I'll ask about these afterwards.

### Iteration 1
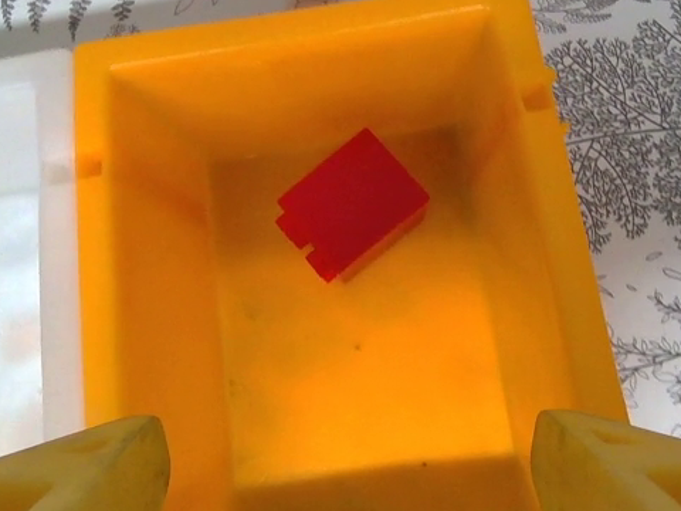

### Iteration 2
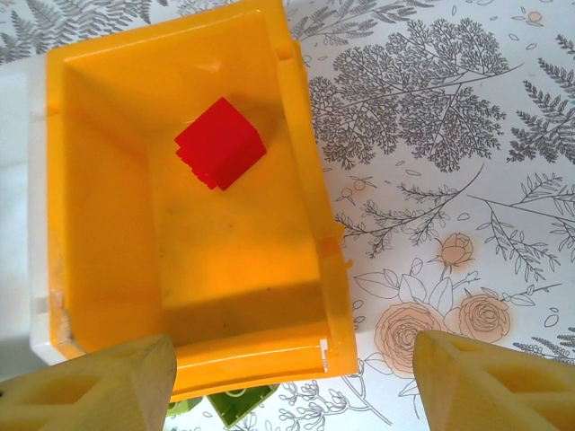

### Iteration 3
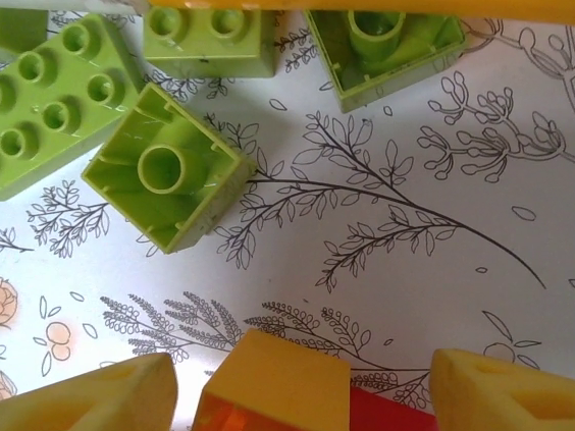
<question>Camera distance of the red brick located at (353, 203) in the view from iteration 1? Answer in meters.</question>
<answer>Roughly 0.176 m</answer>
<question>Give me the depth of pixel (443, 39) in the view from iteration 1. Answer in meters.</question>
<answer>Roughly 0.144 m</answer>
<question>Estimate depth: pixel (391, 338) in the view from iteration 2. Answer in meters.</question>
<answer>Roughly 0.196 m</answer>
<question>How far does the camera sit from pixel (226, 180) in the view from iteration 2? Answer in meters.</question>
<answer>Roughly 0.216 m</answer>
